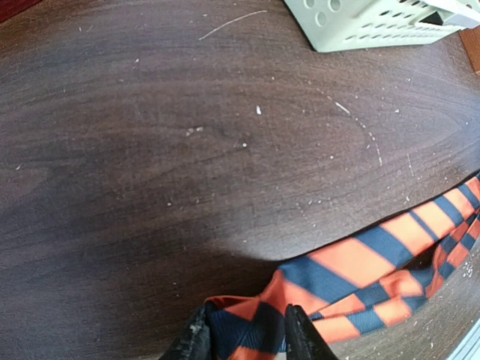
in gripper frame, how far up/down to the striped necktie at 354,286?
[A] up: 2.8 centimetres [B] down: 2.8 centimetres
[B] down: 2.8 centimetres
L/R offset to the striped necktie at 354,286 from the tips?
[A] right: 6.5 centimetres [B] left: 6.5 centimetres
[A] right: 6.5 centimetres
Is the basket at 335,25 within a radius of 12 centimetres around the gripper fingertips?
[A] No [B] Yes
[A] No
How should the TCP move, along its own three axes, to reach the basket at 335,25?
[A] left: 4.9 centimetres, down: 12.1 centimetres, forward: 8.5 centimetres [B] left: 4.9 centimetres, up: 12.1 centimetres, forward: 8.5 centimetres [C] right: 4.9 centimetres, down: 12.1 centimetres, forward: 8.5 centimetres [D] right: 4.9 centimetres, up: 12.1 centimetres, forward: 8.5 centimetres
[D] right: 4.9 centimetres, up: 12.1 centimetres, forward: 8.5 centimetres
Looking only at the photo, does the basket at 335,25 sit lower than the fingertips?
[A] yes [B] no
[B] no
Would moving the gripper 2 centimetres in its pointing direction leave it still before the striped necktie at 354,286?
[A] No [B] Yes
[B] Yes
